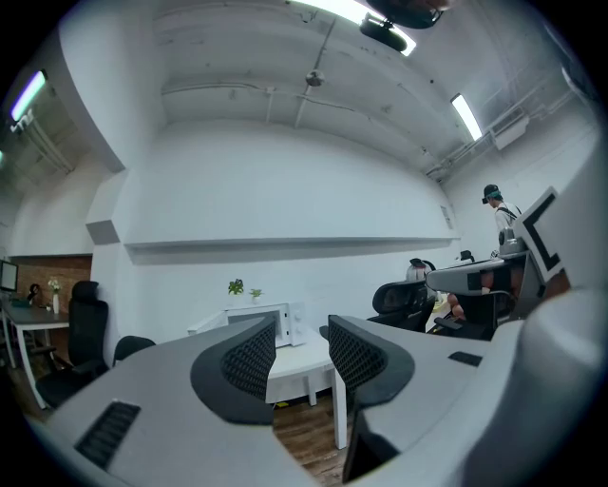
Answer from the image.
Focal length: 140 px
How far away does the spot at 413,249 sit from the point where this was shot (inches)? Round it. 72 inches.
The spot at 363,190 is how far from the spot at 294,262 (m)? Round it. 1.18 meters.
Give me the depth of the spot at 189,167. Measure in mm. 1035 millimeters.
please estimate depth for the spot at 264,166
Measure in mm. 1269 millimeters.
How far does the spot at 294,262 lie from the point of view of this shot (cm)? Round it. 124 centimeters.
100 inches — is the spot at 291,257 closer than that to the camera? Yep.
